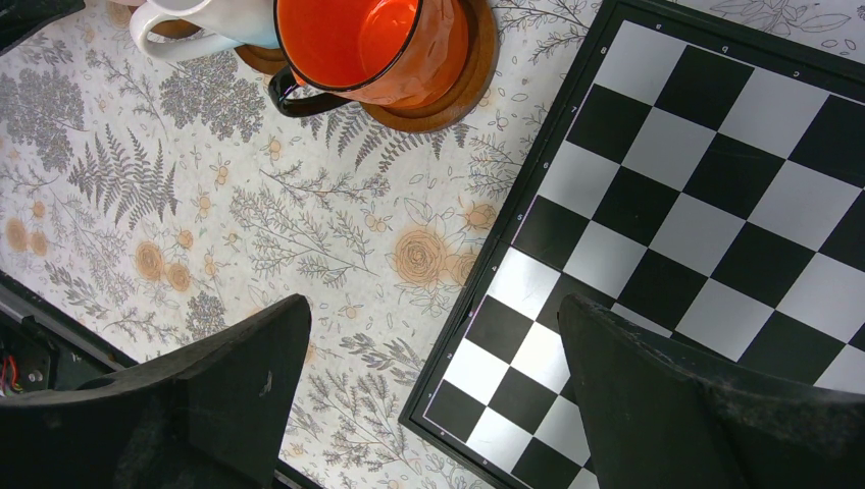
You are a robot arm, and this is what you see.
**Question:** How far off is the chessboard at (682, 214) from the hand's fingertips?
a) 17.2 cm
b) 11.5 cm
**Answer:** a

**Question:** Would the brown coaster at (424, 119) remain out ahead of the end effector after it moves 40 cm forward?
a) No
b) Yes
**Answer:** a

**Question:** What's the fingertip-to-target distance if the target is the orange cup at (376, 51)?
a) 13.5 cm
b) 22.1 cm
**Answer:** b

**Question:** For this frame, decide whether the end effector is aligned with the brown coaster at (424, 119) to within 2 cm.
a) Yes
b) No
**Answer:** b

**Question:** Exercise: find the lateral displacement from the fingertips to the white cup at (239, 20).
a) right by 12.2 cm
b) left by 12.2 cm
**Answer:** b

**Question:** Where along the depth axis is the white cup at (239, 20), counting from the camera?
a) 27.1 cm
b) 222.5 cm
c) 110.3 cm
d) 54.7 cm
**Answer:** a

